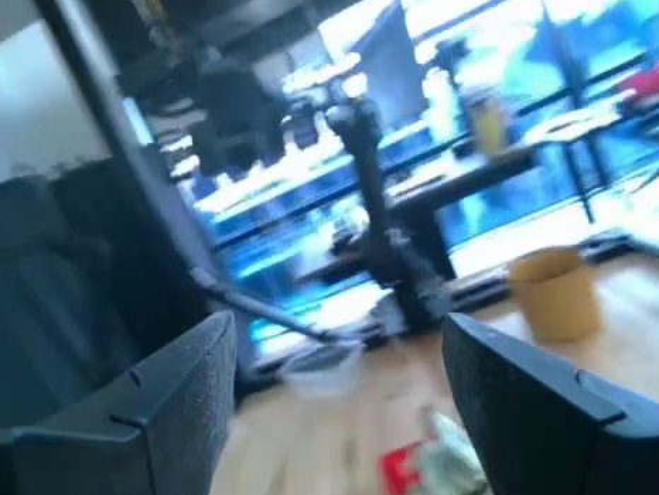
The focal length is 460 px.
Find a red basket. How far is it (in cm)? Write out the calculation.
Location: (399, 474)
Opposite edges: (382, 473), (419, 473)
Apparent span = 419 - 382 = 37 px
True span ≈ 3.7 cm
Depth = focal length * true span / apparent span = 460 * 3.7 / 37 = 46.0 cm
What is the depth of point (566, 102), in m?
3.066
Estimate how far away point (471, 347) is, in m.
0.091
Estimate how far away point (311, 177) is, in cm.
321.2
